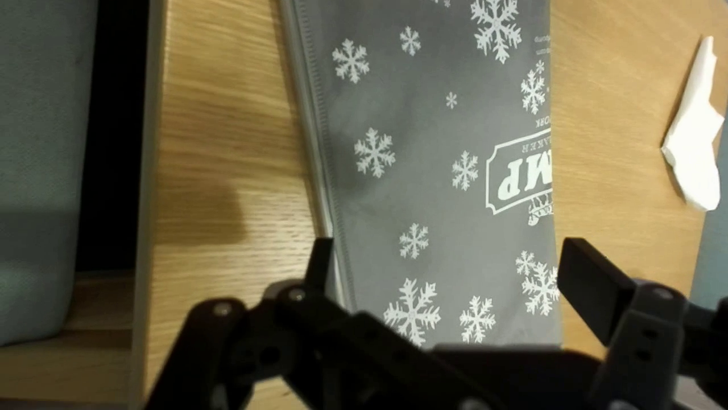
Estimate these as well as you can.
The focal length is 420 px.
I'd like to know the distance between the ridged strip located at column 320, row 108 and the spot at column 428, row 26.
Measured point to point, the ridged strip located at column 320, row 108 and the spot at column 428, row 26 are 73mm apart.

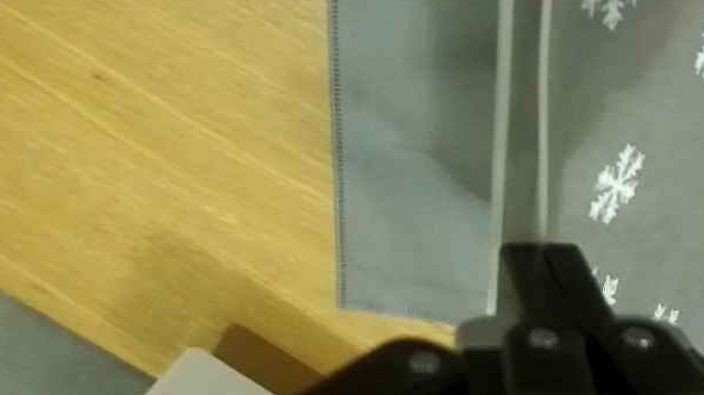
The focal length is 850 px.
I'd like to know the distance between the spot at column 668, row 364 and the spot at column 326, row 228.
Measured point to point, the spot at column 668, row 364 and the spot at column 326, row 228 are 275mm apart.

